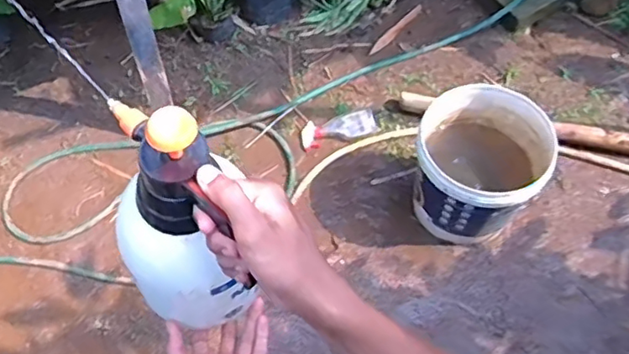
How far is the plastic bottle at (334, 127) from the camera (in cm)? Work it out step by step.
Edge pixels: (299, 138), (375, 118)
Real span ≈ 25.8 cm
Apparent span = √((375 - 299)² + (138 - 118)²) = 79 px
Focal length ≈ 590 px
Depth = focal length × real span / apparent span = 590 × 25.8 / 79 = 192.7 cm
